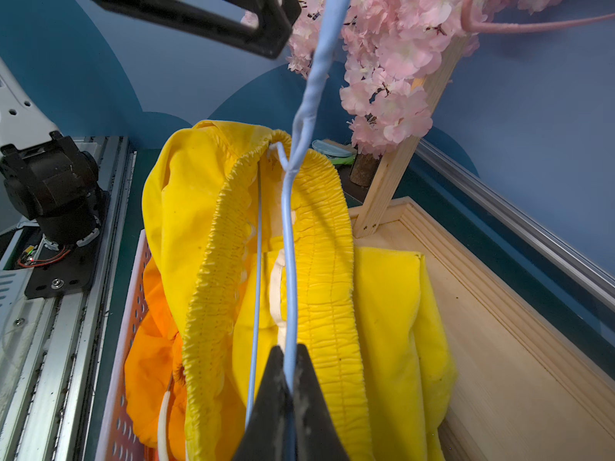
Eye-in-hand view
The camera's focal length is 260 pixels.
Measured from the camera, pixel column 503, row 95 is 554 mm away.
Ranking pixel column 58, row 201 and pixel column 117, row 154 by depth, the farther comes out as pixel column 117, row 154.
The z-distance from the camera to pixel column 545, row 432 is 346 mm.
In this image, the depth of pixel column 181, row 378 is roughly 234 mm.
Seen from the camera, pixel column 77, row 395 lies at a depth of 263 mm.
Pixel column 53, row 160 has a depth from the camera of 278 mm.
